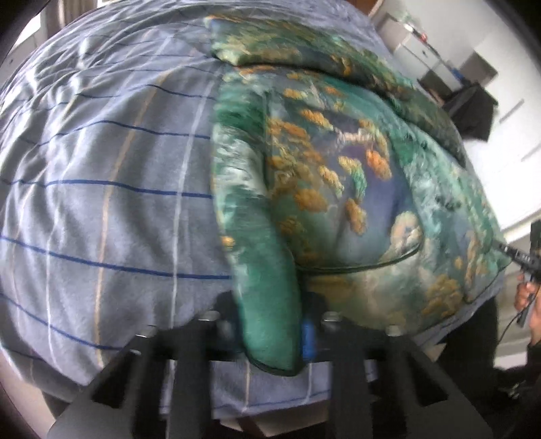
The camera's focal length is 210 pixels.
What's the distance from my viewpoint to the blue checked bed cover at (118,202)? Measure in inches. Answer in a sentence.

The camera sees the blue checked bed cover at (118,202) at a depth of 4.3 inches.

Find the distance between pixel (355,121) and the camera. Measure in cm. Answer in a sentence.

Seen from the camera, pixel (355,121) lies at a depth of 17.2 centimetres.

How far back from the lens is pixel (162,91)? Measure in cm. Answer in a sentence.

In camera coordinates, pixel (162,91) has a depth of 14.5 centimetres.

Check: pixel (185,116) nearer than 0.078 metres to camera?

nope

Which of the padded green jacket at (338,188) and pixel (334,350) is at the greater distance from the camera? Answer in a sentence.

Checking the padded green jacket at (338,188) against pixel (334,350), the farther from the camera turns out to be the padded green jacket at (338,188).

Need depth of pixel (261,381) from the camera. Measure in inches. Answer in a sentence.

Pixel (261,381) appears at a camera distance of 4.5 inches.

